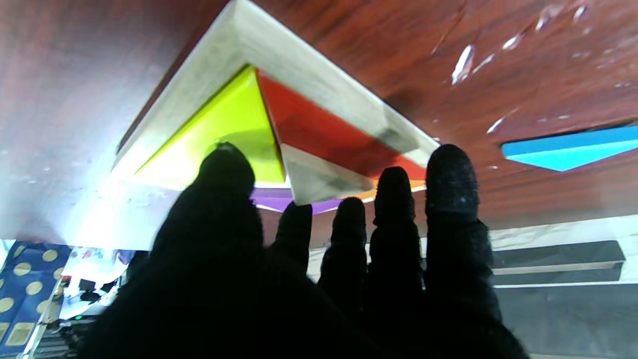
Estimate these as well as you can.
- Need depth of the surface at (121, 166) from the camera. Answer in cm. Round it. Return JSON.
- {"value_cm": 15}
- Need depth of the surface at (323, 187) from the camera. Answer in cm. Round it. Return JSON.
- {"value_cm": 13}
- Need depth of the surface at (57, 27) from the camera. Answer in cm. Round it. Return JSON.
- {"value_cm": 8}
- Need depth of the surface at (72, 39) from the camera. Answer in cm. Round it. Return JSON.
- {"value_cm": 8}
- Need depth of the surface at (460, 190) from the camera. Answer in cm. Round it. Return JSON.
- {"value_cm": 9}
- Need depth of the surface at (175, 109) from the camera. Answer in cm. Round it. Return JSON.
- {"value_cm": 10}
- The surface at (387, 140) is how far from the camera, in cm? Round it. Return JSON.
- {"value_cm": 12}
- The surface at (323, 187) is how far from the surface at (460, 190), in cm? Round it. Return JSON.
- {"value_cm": 6}
